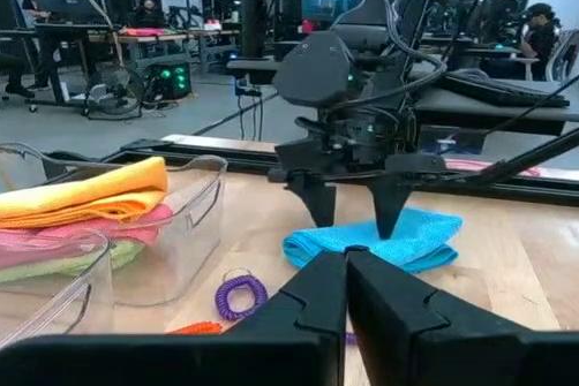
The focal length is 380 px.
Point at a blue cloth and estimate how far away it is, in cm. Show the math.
Pixel: (416, 251)
Edges: (291, 234), (445, 242)
Span in pixels = sqrt((445 - 291)**2 + (242 - 234)**2) = 154 px
Real span ~ 15.0 cm
Depth = focal length * real span / span in pixels = 380 * 15.0 / 154 = 37.0 cm
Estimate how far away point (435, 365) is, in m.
0.048
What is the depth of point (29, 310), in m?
0.303
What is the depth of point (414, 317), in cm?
6.1
